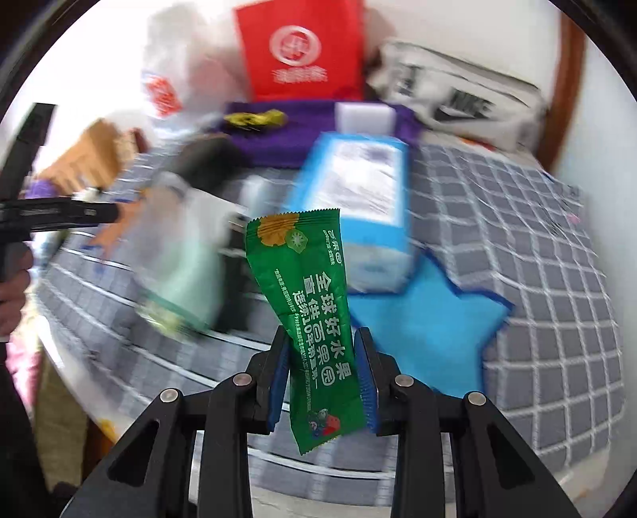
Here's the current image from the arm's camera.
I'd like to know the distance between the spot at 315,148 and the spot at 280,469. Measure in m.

0.317m

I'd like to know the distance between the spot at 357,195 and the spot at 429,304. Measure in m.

0.102m

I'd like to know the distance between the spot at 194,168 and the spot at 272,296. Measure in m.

0.228m

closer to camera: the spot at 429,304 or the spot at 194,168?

the spot at 429,304

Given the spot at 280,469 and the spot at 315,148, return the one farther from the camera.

the spot at 315,148

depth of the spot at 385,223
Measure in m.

0.162m

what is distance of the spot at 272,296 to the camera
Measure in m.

0.100m

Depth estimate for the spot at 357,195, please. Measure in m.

0.178m

